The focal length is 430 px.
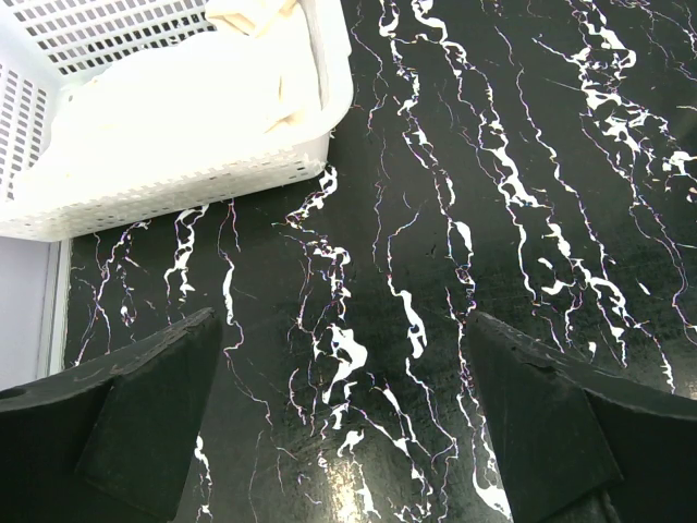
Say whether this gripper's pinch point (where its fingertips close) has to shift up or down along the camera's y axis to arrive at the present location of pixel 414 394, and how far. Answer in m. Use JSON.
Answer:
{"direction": "down", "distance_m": 0.073}

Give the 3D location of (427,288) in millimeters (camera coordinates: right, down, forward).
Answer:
(60, 17, 328)

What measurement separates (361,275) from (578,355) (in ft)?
0.550

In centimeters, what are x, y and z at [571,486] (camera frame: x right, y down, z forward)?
(4.2, 4.2, 8.1)

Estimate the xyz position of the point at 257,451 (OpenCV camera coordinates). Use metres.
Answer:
(-0.066, 0.134, 0.303)

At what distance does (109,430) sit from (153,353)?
2.2cm

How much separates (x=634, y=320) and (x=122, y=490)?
0.327 metres

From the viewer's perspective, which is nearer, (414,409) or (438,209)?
(414,409)

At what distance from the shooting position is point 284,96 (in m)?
0.347

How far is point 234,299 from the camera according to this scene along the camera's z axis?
1.142 feet

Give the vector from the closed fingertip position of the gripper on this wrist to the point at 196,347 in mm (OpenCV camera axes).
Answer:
(-43, 5, -24)

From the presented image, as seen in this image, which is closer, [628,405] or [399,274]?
[628,405]

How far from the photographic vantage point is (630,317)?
299 mm

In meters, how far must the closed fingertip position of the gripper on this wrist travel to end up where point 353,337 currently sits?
0.177

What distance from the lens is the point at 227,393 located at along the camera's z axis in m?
0.322

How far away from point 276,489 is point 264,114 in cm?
28.5

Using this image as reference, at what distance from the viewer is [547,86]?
1.239 ft

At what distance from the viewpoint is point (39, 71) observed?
1.426ft

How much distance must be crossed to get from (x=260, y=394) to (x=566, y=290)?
24.1 cm

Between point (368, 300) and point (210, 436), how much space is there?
15.5 centimetres

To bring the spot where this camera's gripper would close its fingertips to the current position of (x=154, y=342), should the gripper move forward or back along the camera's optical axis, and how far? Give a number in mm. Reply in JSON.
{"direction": "back", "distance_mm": 41}

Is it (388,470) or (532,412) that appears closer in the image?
(532,412)

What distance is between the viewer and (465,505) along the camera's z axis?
0.897 ft

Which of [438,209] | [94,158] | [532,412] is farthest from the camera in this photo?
[94,158]

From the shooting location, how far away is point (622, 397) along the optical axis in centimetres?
7.6

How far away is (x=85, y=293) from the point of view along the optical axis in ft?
1.214

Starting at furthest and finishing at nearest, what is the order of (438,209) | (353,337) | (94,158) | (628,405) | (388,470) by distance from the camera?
(94,158), (438,209), (353,337), (388,470), (628,405)
